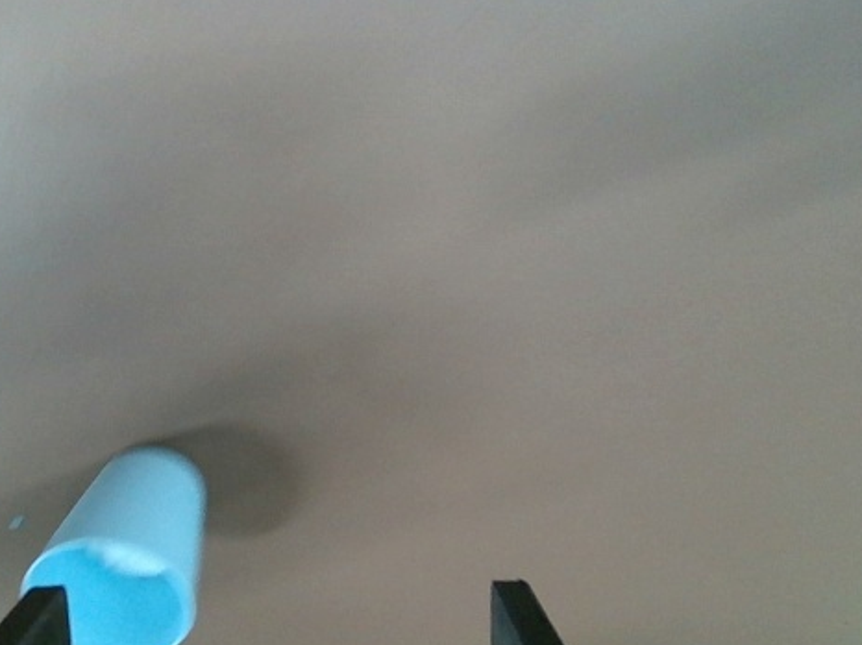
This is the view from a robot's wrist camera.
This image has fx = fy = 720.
**how much left or right till im lined up with the small tapered light-blue plastic cup at (152, 559)
Report lengths in cm.**
Left: 6.4 centimeters

**How far must the end effector move forward until its tips are level with the small tapered light-blue plastic cup at (152, 559) in cm?**
13.3 centimeters

